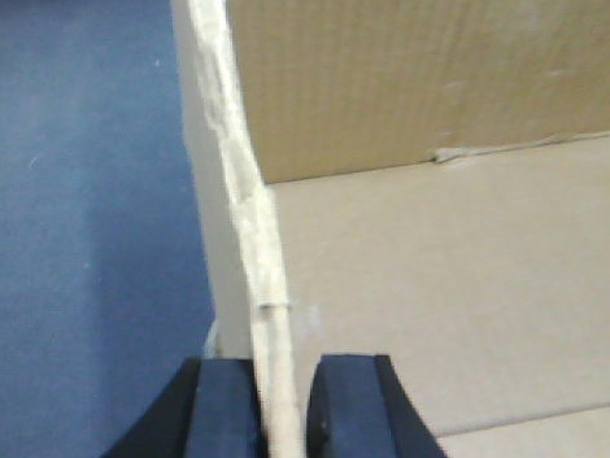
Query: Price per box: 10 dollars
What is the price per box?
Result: The price per box is 10 dollars.
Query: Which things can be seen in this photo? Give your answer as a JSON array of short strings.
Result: ["open cardboard box", "gripper fingers", "blue surface"]
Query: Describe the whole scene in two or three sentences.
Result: A close-up view looks down over the edge of a brown cardboard box, with its inside visible on the right. A blue surface with small pale marks lies to the left of the box. Two dark gripper fingers reach in from the bottom, one on each side of the box's wall.
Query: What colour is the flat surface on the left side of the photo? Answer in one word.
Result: Blue
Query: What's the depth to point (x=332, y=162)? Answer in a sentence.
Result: That's 35.2 centimetres.
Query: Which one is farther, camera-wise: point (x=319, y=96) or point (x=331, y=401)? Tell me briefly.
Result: Probably point (x=319, y=96).
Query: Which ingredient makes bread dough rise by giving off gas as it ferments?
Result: Yeast makes bread dough rise.
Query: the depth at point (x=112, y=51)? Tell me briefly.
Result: 77.2 centimetres.
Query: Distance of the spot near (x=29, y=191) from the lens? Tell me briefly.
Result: Close to 62.5 centimetres.
